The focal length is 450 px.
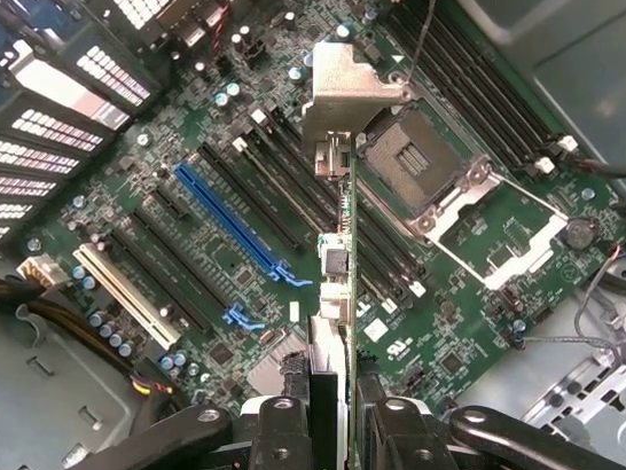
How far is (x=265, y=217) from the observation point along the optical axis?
0.955ft

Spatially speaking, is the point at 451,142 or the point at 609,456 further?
the point at 451,142

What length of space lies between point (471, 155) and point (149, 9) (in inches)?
8.51

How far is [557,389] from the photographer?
333 millimetres

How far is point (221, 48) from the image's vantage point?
0.956ft

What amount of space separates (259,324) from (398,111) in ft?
0.544

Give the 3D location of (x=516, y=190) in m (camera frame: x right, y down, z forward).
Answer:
(0.138, -0.030, 0.308)

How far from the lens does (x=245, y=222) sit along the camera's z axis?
298 mm

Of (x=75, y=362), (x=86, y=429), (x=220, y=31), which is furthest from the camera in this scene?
(x=220, y=31)

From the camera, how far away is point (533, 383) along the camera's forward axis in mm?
333

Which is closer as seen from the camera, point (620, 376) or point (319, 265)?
point (620, 376)

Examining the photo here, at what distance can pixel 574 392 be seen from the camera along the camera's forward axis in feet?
1.075

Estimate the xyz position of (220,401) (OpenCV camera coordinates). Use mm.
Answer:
(-63, 113, 303)

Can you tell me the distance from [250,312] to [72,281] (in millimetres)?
119

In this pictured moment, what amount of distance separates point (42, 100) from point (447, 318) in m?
0.268

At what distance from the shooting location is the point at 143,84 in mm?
264

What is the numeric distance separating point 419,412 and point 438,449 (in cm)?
2.2

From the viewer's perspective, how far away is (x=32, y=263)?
0.887ft

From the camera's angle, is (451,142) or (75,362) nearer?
(75,362)

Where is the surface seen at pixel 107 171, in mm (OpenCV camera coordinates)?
(-135, -42, 293)

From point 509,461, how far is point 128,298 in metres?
0.247

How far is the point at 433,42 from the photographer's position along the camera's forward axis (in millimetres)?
298

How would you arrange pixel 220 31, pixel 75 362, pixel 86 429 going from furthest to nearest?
pixel 220 31 → pixel 75 362 → pixel 86 429
